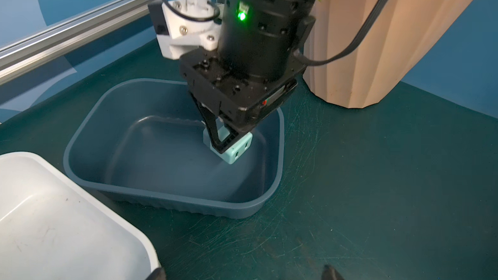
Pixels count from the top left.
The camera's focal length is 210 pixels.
How far would the fingers have to move in a straight line to touch the blue storage box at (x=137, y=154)?

Approx. 256 mm.

